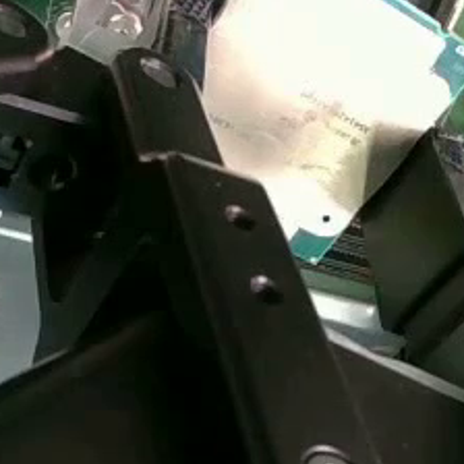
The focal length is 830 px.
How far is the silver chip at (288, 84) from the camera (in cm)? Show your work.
Real size ≈ 4.5 cm
Opposite edges: (207, 28), (400, 161)
Size in pixels = sqrt((400 - 207)^2 + (161 - 28)^2) = 234 px
Distance from the camera = focal length * real size / size in pixels = 830 * 4.5 / 234 = 16.0 cm
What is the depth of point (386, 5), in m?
0.142
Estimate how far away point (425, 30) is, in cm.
14.5
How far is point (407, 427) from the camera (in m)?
0.089
